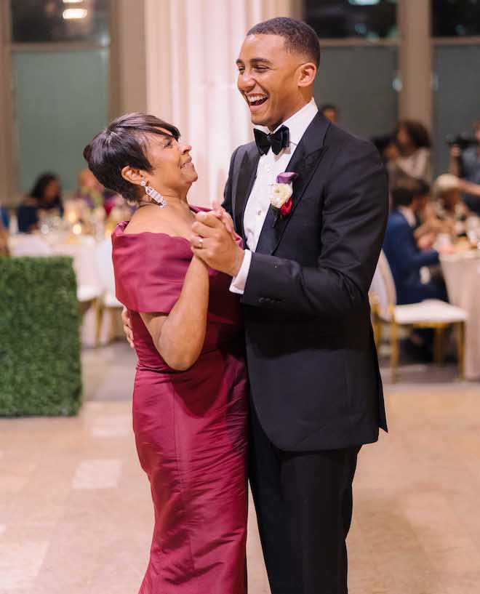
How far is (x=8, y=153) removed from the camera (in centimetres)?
1167

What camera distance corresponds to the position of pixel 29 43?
11711 millimetres

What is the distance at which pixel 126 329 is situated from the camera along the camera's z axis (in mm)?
2373

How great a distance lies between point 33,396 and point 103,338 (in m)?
2.24

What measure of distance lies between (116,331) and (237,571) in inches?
215

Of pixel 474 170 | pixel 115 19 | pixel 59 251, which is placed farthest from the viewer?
pixel 115 19

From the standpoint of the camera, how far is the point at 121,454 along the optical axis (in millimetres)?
4516

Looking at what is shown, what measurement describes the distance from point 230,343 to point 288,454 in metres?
0.31

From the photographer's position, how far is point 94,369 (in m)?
6.53

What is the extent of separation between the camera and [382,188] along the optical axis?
2.04 metres

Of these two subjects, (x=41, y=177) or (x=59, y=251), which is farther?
(x=41, y=177)

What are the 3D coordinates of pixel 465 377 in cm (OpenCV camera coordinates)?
(150, 53, 599)

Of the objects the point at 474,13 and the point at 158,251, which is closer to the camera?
the point at 158,251

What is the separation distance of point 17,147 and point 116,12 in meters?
2.16

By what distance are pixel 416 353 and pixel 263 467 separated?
478 cm

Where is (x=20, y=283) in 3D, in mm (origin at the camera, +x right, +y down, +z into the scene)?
(-1226, -73, 5055)

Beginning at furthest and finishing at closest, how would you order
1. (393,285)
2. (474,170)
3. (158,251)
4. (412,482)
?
(474,170)
(393,285)
(412,482)
(158,251)

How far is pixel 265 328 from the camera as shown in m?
2.14

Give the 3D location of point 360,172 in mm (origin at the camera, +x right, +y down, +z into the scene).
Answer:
(268, -277, 2014)

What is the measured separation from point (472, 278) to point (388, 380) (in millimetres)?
877

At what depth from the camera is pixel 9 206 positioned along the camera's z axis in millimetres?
11516

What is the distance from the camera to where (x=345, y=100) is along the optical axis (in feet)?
40.0
